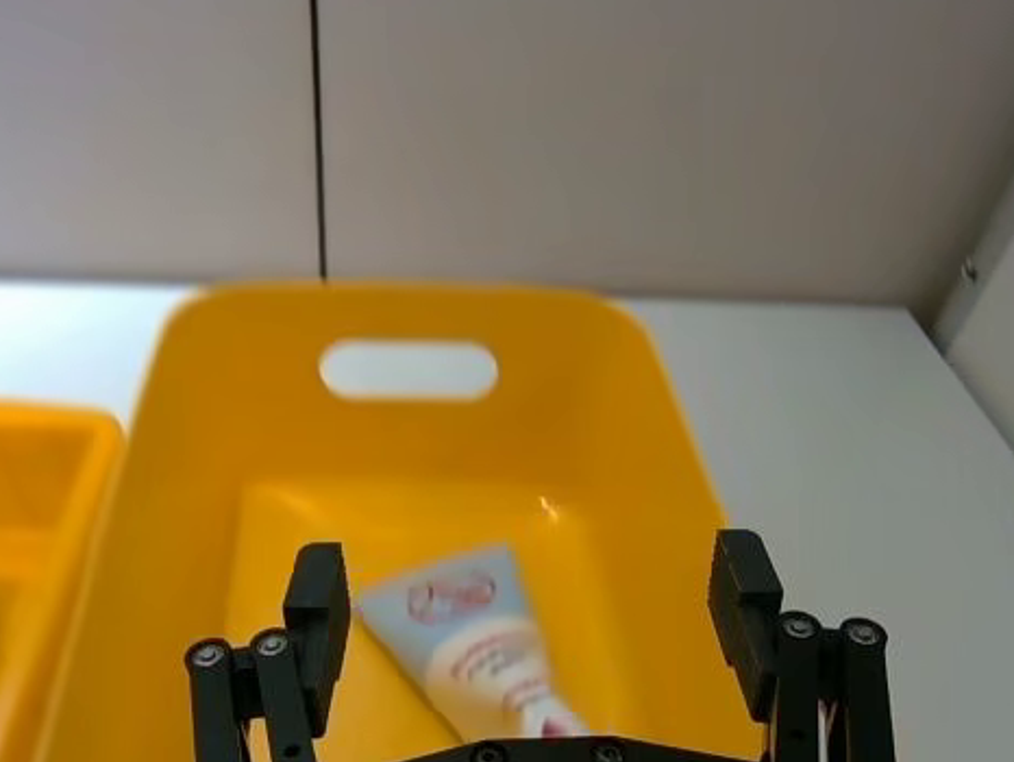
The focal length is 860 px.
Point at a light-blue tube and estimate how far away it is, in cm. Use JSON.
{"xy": [464, 634], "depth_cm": 34.3}
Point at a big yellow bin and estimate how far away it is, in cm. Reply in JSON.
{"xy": [407, 323], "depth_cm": 37.2}
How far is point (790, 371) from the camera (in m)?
0.555
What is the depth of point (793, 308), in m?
0.602
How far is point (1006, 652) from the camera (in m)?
0.426
